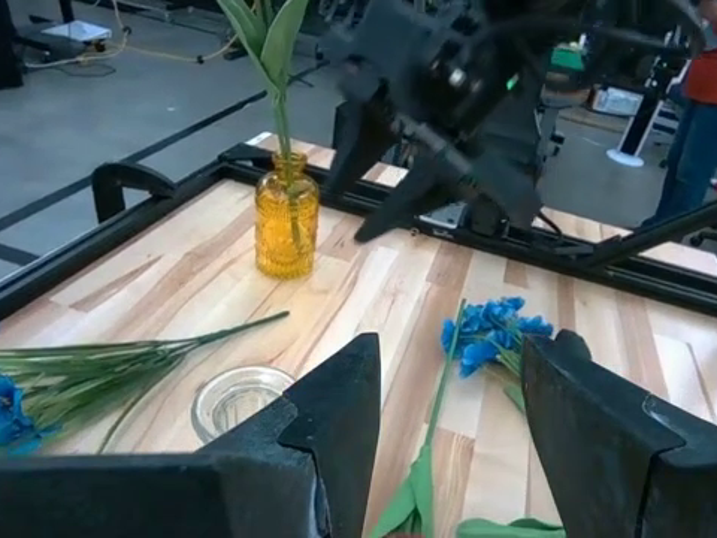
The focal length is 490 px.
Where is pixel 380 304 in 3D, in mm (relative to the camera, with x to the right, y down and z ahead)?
(24, 37, 514)

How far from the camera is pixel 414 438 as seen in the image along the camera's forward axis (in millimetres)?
381

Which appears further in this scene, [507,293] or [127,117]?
[127,117]

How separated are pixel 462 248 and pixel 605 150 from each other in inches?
153.56

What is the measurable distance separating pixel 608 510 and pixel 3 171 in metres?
3.000

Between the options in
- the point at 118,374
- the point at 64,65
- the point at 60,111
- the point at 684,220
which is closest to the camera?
the point at 118,374

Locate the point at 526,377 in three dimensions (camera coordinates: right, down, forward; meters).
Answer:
(0.035, 0.023, 0.099)

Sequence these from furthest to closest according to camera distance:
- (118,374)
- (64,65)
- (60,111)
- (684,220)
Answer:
(64,65), (60,111), (684,220), (118,374)

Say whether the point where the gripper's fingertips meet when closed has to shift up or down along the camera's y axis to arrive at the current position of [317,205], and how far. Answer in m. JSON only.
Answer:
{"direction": "up", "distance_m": 0.086}

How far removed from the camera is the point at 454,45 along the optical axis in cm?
23.3

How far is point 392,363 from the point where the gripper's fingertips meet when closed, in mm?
344

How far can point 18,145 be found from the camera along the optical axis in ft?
8.847

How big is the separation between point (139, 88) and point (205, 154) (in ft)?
3.896

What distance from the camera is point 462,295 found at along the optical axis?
1.782 feet

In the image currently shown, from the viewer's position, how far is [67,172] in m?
2.532

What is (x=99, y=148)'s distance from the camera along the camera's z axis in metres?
2.782

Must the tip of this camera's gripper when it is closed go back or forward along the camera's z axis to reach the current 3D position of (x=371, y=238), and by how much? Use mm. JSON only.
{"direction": "forward", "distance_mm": 212}

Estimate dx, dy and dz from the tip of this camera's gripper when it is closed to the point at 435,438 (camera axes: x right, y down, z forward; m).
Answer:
(0.041, 0.116, 0.274)

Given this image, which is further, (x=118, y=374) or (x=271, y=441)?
(x=118, y=374)

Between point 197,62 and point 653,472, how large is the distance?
187.86 inches

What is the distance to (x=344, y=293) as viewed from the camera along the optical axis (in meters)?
0.522

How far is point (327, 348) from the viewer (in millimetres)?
452

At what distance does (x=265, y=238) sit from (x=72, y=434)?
0.238m

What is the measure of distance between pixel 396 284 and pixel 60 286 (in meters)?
0.329

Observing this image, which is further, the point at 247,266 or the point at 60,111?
the point at 60,111

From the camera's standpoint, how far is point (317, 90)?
394.5 centimetres

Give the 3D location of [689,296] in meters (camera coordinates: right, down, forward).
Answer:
(0.417, 0.035, 0.568)
